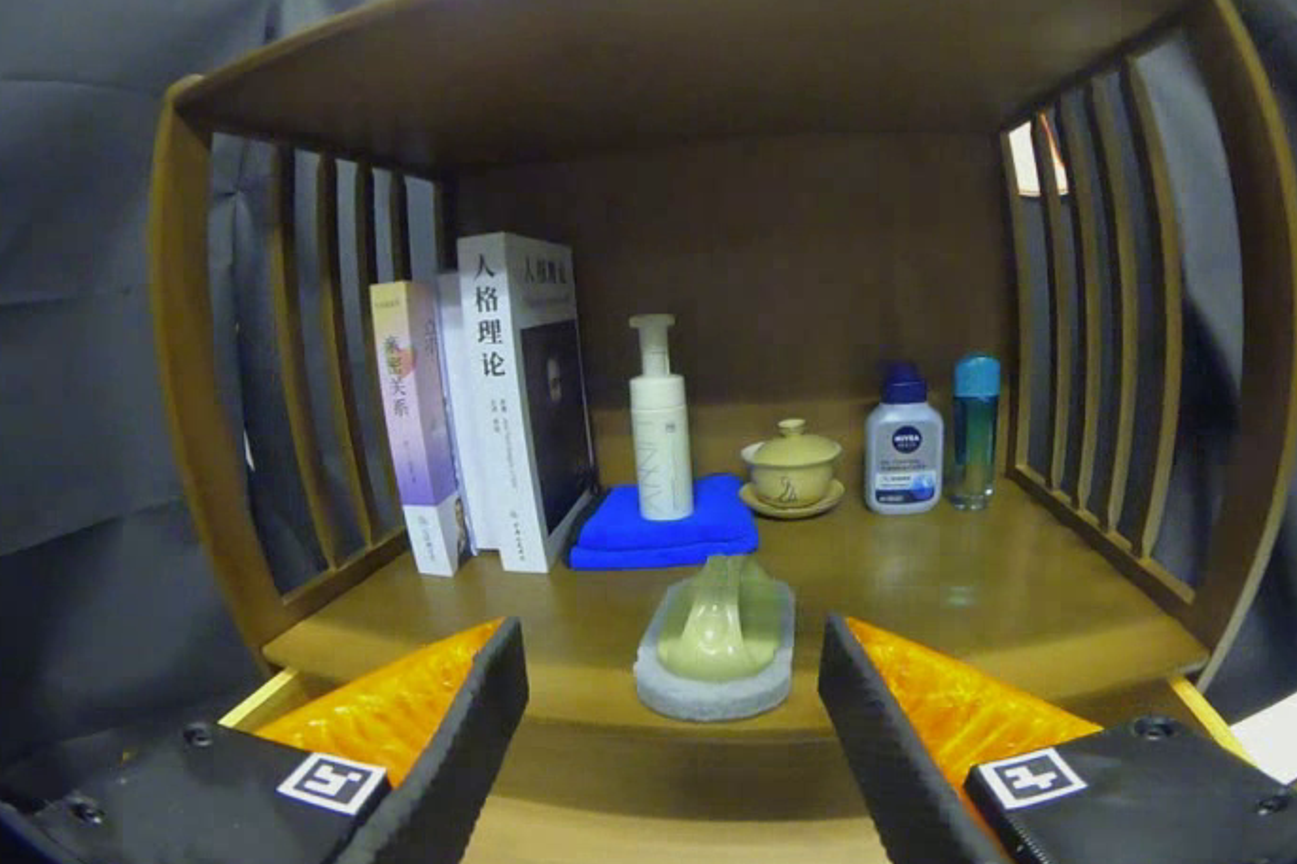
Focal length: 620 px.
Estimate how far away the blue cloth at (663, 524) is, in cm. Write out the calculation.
True size ~ 12.6 cm
Opposite edges: (579, 535), (750, 514)
Size in pixels = sqrt((750 - 579)**2 + (535 - 514)**2) = 172 px
Depth = focal length * true size / size in pixels = 620 * 12.6 / 172 = 45.4 cm
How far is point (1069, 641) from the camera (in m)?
0.26
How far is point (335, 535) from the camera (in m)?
0.38
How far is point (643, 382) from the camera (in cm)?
47.2
